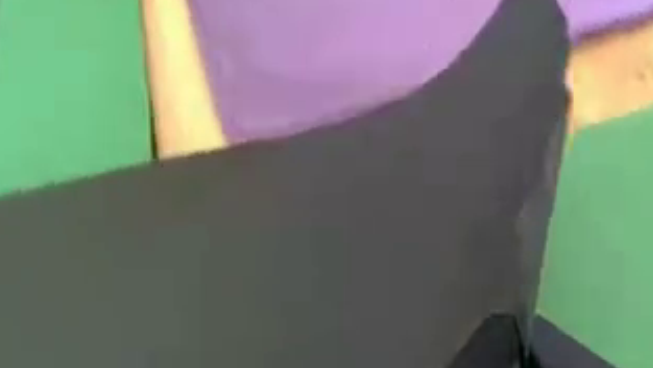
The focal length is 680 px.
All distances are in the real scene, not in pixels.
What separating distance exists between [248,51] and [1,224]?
0.447 ft

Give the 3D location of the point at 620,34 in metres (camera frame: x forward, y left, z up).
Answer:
(0.334, -0.151, 0.078)

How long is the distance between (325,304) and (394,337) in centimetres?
3.3

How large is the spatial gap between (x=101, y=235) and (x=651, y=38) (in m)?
0.281

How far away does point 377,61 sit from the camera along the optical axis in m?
0.343

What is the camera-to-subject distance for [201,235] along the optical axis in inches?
12.25

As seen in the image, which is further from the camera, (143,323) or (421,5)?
(421,5)

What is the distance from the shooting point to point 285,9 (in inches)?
14.41

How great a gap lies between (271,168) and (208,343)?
0.083 meters

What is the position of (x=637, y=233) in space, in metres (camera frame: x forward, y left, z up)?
(0.282, -0.137, -0.021)

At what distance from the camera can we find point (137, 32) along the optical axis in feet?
1.230

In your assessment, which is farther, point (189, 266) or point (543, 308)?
point (189, 266)

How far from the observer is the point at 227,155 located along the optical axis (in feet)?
1.080

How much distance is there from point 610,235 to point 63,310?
236mm

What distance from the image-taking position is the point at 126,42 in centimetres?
37.2

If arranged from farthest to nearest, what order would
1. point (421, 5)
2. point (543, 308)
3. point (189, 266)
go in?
1. point (421, 5)
2. point (189, 266)
3. point (543, 308)

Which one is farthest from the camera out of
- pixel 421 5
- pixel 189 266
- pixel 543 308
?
pixel 421 5

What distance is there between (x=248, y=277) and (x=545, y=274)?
0.127 metres

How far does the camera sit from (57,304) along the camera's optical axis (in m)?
0.308

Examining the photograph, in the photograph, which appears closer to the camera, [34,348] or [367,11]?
[34,348]

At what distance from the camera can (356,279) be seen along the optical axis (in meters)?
0.284

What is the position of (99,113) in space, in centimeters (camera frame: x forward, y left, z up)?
(35.3, 10.5, 3.2)

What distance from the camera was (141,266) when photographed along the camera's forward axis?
31.0 centimetres
